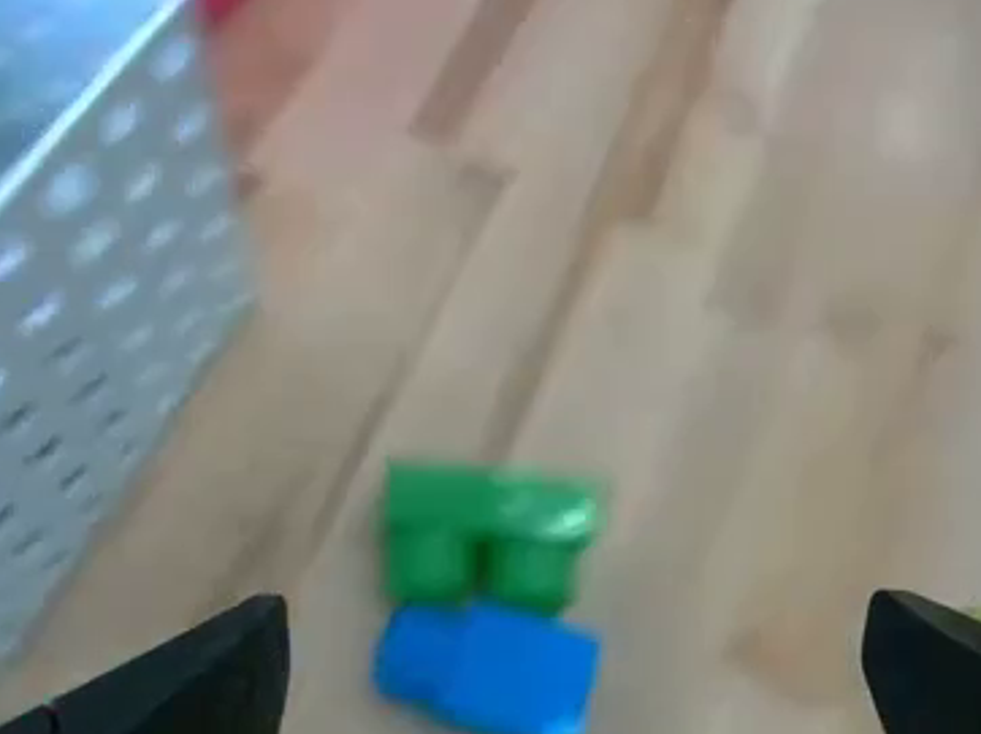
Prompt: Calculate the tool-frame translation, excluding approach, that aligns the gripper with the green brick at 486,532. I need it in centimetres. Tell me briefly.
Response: It's 1.6 centimetres left and 4.6 centimetres down.

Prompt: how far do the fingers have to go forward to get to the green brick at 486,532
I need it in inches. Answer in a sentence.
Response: Counting only the direction the gripper points, the green brick at 486,532 is ahead of the jaw tips by 5.3 inches.

